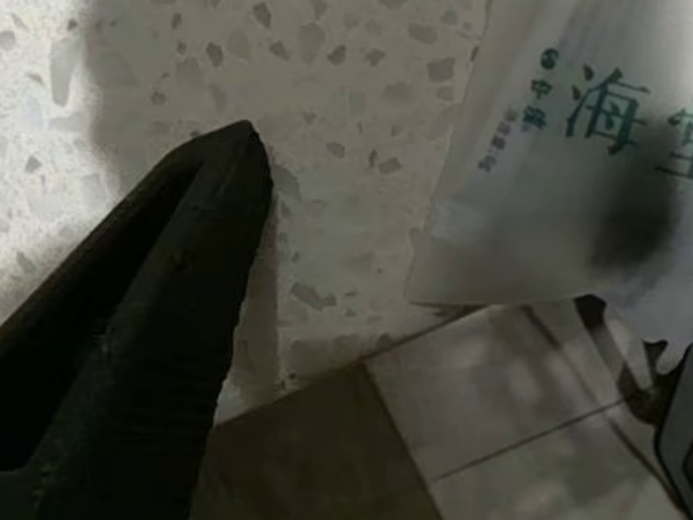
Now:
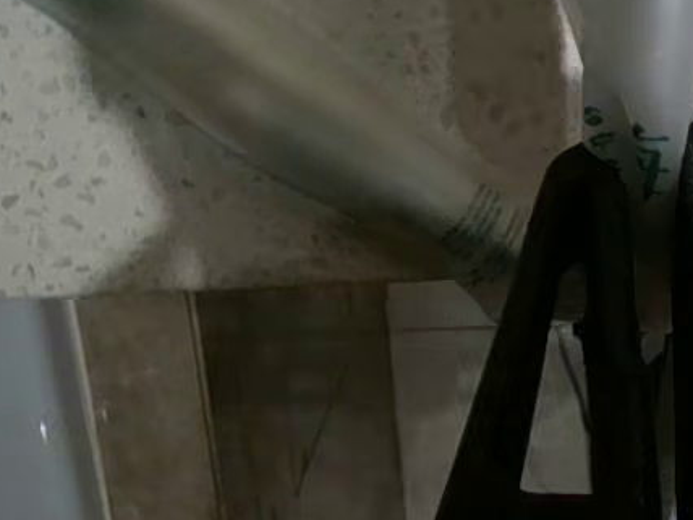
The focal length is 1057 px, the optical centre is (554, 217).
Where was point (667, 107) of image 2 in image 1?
moved
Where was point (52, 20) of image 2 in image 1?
out of view
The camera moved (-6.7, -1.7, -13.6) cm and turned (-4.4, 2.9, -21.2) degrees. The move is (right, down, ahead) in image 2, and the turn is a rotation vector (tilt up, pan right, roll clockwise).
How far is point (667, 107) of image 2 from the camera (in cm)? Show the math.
Same point in image 1: it moved, so can't triangulate
Estimated depth ≈ 11.2 cm
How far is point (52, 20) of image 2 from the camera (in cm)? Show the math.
Same point in image 1: out of view, so can't triangulate
Estimated depth ≈ 24.6 cm
